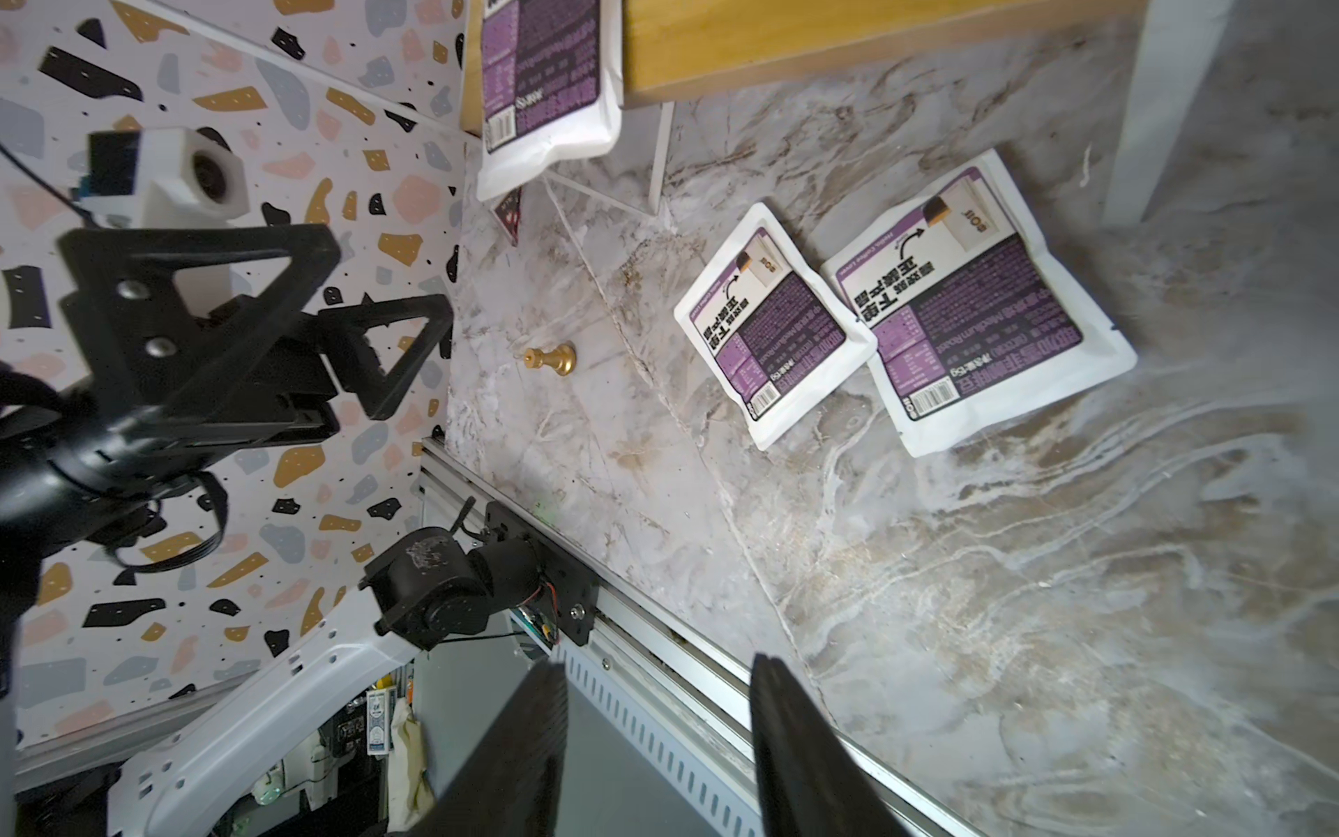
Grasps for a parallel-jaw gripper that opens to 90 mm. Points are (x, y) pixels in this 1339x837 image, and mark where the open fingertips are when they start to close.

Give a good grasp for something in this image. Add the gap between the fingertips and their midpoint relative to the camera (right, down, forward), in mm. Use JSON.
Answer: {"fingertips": [[552, 388], [565, 331]], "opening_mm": 54, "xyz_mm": [-97, -49, 448]}

